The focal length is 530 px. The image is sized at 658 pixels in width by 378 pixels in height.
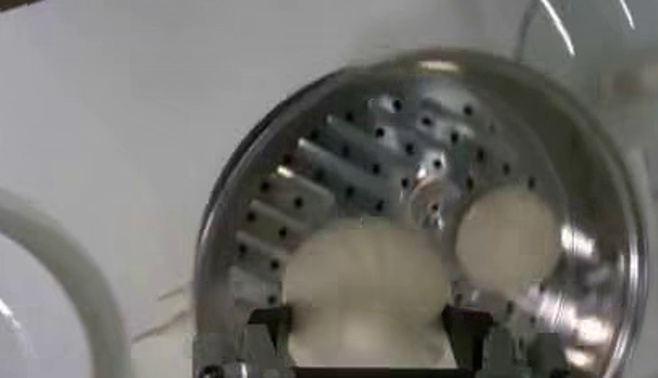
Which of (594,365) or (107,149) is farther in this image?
(107,149)

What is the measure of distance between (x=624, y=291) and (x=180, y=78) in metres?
0.39

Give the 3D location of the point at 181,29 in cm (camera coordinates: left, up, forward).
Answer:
(13.0, 14.1, 47.2)

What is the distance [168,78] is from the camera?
474 mm

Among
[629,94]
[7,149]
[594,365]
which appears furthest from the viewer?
[629,94]

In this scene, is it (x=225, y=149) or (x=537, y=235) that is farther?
(x=225, y=149)

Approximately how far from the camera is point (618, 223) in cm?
34.9

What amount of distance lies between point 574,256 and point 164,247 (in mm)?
349

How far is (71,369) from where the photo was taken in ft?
1.57

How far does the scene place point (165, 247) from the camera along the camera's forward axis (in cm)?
49.0

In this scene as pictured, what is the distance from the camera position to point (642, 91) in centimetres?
51.6

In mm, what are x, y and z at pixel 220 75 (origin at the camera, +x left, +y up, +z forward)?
(98, 103, 484)

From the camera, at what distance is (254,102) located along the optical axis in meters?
0.49

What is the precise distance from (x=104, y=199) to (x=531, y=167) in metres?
0.36

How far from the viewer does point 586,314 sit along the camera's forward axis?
0.37 meters

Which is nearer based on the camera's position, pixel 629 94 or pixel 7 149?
pixel 7 149

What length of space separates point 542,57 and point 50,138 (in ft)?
1.57

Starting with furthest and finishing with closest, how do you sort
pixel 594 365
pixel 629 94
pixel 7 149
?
pixel 629 94
pixel 7 149
pixel 594 365

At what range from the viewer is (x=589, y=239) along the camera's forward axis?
37.1 centimetres

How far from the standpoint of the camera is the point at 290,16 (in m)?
0.49

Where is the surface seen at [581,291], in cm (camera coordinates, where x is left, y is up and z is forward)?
(-18.3, -7.5, 37.8)

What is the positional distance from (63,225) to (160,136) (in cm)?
11.5

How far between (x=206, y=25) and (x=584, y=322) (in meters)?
0.39
